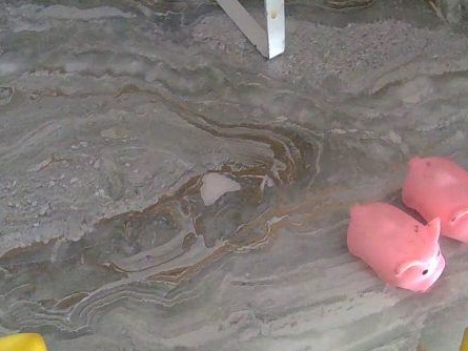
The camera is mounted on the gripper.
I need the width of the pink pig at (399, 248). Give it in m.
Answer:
0.045
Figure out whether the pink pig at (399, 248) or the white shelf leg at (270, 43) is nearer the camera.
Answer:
pink pig
